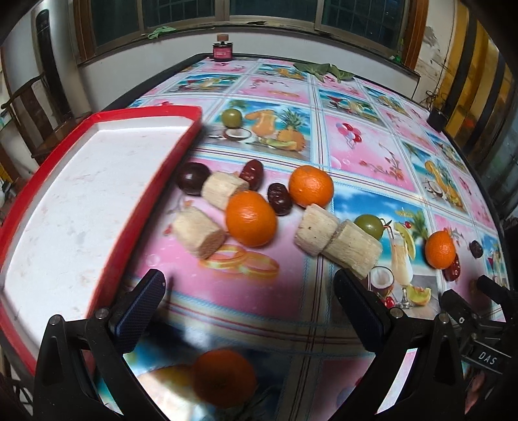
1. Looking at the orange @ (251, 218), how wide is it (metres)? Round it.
0.04 m
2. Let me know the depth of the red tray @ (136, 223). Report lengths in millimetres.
119 mm
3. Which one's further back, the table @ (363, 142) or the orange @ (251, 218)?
the table
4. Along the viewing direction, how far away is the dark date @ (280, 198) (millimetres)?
146 mm
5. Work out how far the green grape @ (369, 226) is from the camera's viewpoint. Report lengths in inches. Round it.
5 in
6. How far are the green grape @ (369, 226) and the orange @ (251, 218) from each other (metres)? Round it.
0.09 m
